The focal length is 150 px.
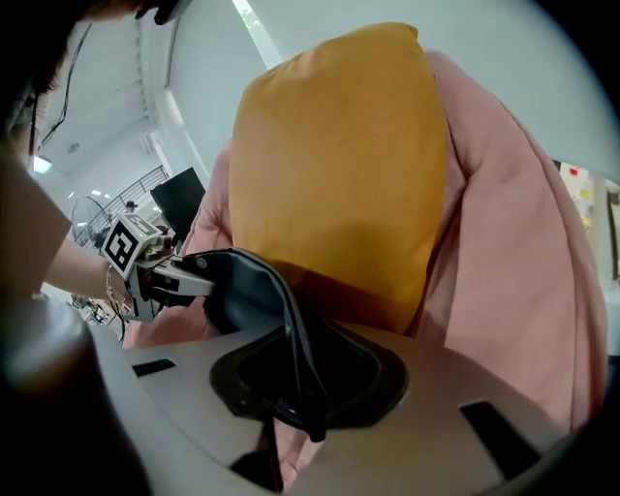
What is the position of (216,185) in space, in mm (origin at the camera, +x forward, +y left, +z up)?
(353, 265, 172)

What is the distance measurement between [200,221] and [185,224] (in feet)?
3.52

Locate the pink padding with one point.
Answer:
[503,242]

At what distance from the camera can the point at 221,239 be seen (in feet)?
1.11

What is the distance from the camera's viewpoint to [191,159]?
1374 mm

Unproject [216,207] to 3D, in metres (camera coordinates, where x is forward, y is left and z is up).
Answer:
(0.344, 0.251, 0.104)

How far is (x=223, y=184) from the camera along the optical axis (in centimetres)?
34.7

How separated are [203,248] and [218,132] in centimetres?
115.1

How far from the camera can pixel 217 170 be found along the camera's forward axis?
36.2cm

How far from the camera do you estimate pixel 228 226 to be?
0.35 metres

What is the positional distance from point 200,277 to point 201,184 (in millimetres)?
1265

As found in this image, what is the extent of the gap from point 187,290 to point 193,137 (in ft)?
6.80

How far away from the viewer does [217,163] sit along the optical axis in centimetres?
36.5

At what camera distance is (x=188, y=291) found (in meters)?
0.17

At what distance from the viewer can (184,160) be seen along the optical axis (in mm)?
1325
